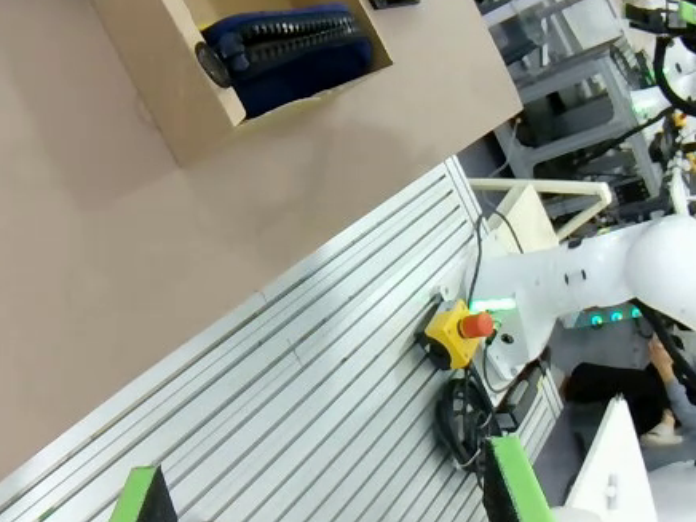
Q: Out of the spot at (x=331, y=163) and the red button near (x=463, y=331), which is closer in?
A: Going with the spot at (x=331, y=163).
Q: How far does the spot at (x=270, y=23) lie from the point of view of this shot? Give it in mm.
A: About 444 mm from the camera.
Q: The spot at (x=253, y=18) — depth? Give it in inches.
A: The spot at (x=253, y=18) sits about 17.2 in away.
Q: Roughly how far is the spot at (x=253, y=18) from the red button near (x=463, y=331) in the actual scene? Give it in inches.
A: The distance is about 21.6 in.
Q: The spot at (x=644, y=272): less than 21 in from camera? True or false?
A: false
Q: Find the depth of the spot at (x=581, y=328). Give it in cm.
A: It's roughly 277.4 cm from the lens.
